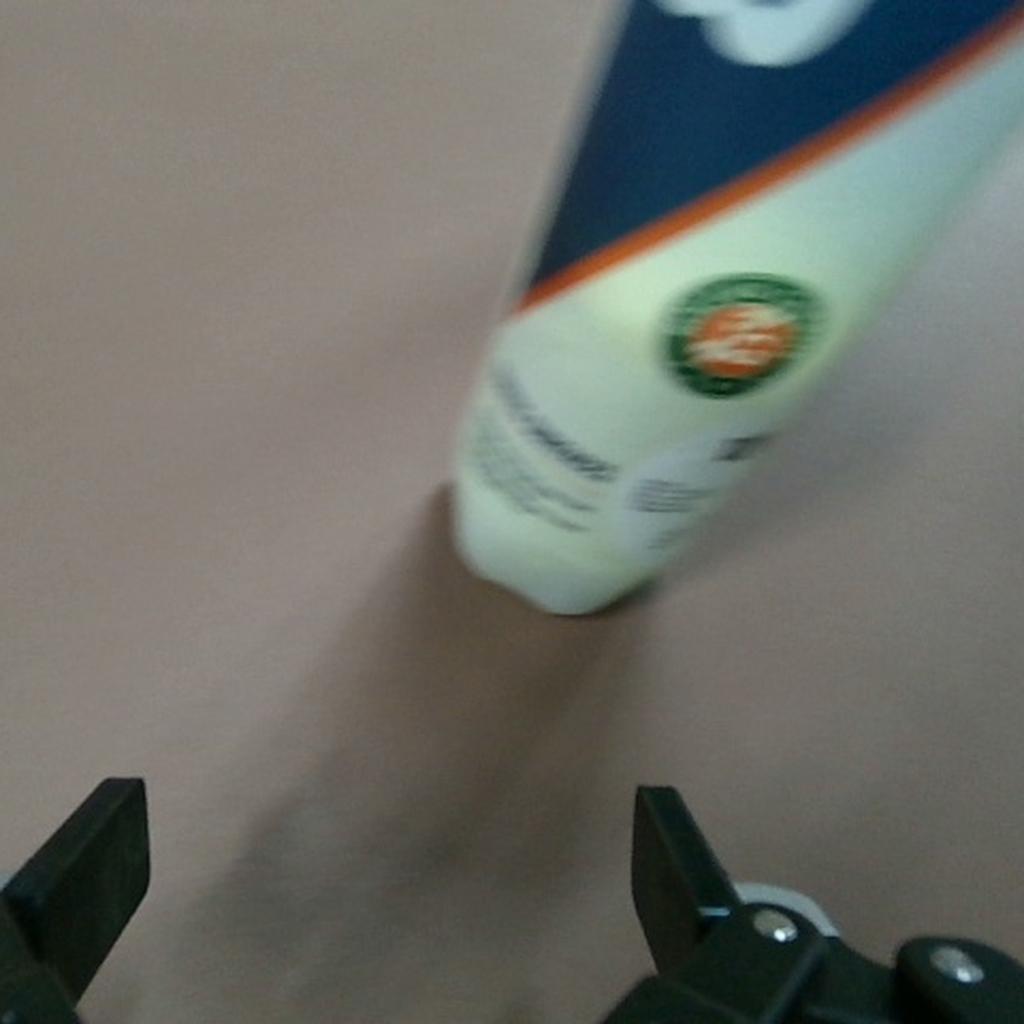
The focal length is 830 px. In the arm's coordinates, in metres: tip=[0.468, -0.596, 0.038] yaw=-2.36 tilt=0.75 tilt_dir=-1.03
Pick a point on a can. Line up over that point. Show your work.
Can: at (715, 321)
Where the gripper would land: (364, 885)
Offset right in the picture: about 0.046 m
Offset up in the picture: about 0.070 m
Picture right, in the arm's axes = (cos(yaw), sin(yaw)) = (cos(-2.36), sin(-2.36)) = (-0.710, -0.704)
Picture up, in the arm's axes = (-sin(yaw), cos(yaw)) = (0.704, -0.710)
Move = offset right * picture right + offset up * picture up = 0.046 * (-0.710, -0.704) + 0.070 * (0.704, -0.710) = (0.017, -0.082) m
Goal = tip + move = (0.468, -0.596) + (0.017, -0.082) = (0.485, -0.678) m
Distance to move = sqrt(0.017^2 + (-0.082)^2) = 0.084 m
Lined up before moving (within 0.02 m)? 0.084 >= 0.02, so no
